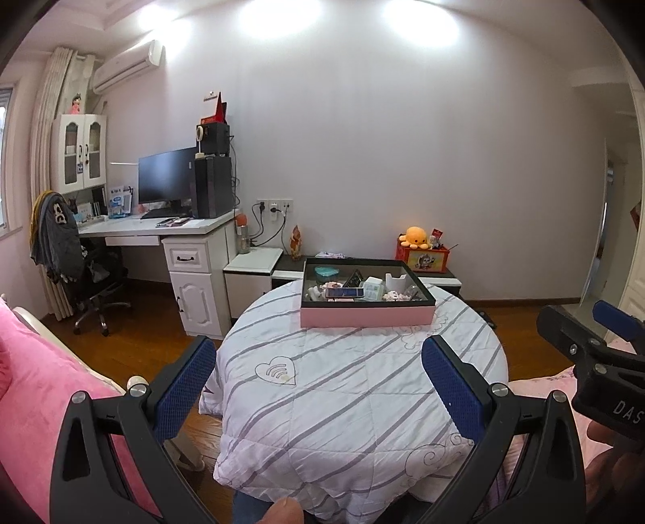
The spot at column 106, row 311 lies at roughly 1.54 m from the camera.
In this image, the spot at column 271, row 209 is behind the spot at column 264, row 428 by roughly 1.39 m.
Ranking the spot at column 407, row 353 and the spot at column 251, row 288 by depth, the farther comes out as the spot at column 251, row 288.
